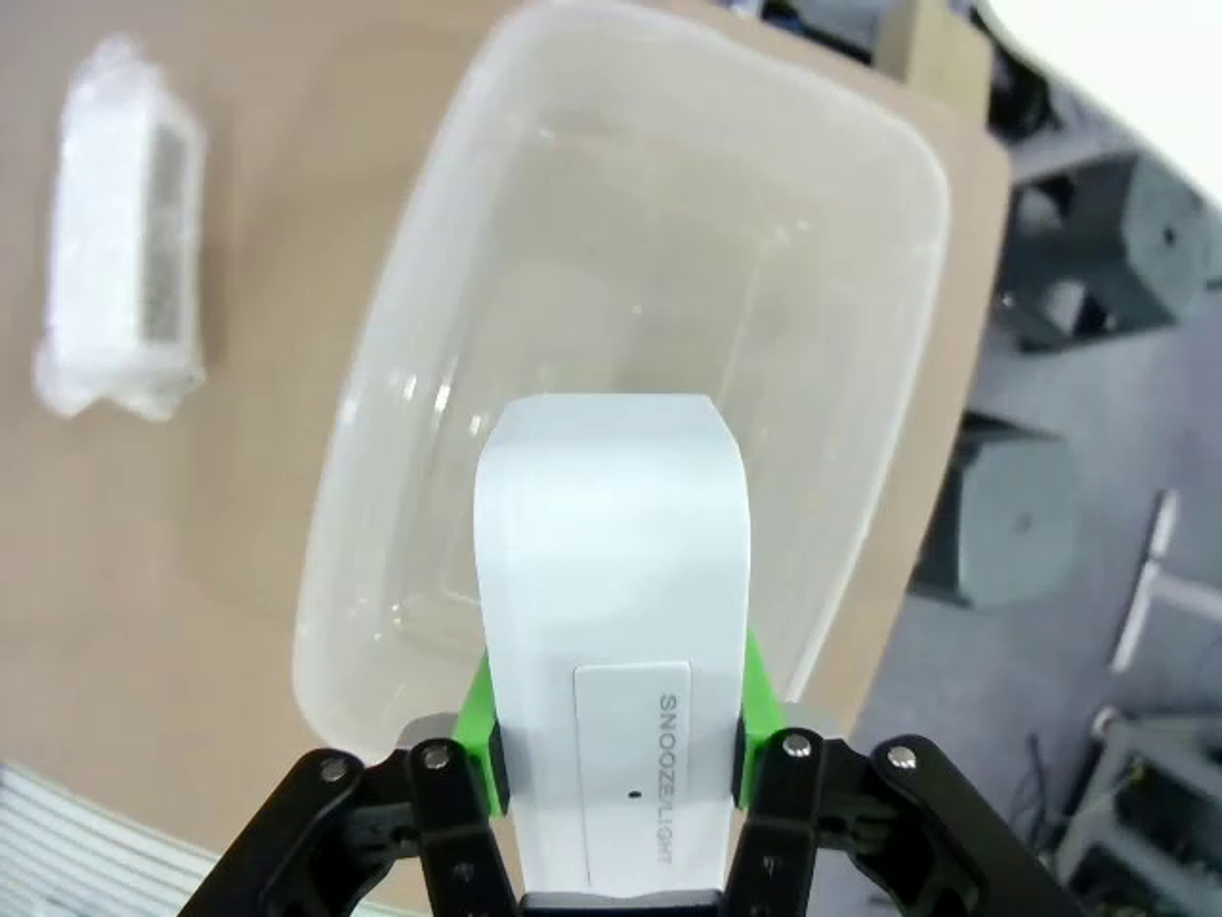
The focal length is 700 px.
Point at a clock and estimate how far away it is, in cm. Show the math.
Pixel: (608, 575)
Opposite edges: (487, 650), (745, 650)
Size in the image = 745 - 487 = 258 px
Real size ≈ 4.7 cm
Distance from the camera = focal length * real size / size in the image = 700 * 4.7 / 258 = 12.8 cm
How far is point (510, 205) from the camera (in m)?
0.340
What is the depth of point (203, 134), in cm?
30.8
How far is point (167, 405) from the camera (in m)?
0.325
